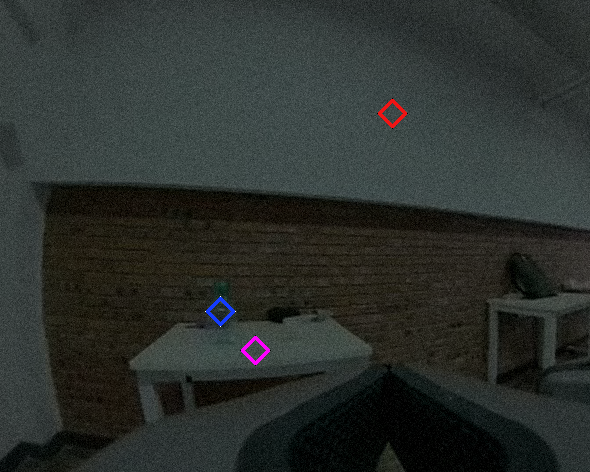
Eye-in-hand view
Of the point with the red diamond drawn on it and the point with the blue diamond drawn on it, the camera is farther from the point with the red diamond drawn on it.
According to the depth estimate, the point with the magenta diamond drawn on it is 0.95 meters from the camera.
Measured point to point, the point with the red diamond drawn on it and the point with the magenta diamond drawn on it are 1.51 meters apart.
